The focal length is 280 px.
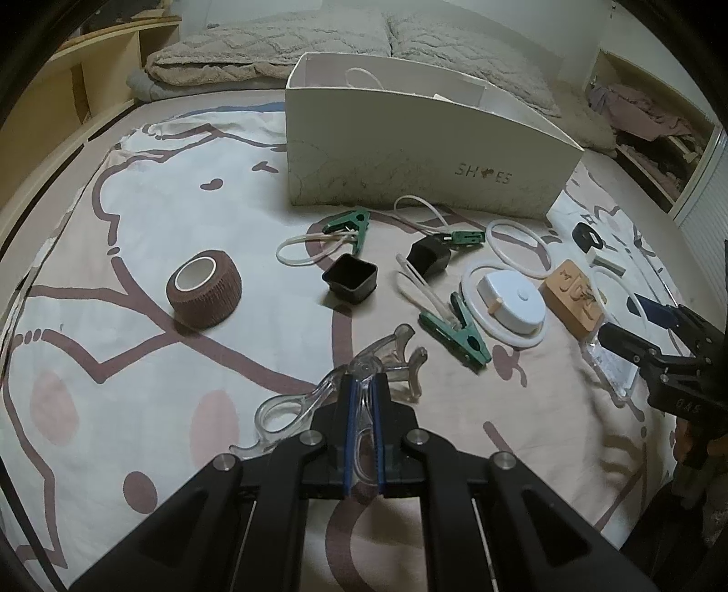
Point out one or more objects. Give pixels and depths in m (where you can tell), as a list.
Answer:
- brown bandage roll (204, 296): 0.135 m
- clear plastic scissor-shaped clamp (396, 349)

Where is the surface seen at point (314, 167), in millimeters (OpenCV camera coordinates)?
(-39, -120, 209)

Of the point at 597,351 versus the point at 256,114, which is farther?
the point at 256,114

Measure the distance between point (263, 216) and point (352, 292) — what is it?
4.76 inches

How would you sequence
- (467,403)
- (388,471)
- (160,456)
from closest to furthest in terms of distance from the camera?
(388,471) → (160,456) → (467,403)

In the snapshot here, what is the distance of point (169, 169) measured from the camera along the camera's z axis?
0.784 feet

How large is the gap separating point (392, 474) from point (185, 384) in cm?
12.1

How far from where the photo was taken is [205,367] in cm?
13.6

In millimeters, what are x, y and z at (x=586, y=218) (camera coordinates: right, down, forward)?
(352, -146, 313)

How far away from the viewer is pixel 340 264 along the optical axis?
0.533ft

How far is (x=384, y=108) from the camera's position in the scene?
16.6cm

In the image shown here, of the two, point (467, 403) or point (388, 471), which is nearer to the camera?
point (388, 471)

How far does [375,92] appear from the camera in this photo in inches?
6.07

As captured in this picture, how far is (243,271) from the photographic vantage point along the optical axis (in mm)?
180

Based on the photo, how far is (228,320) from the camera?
0.507 ft

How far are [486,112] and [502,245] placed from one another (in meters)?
0.125

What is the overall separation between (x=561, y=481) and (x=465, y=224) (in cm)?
23.3

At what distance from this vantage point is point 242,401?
130 millimetres
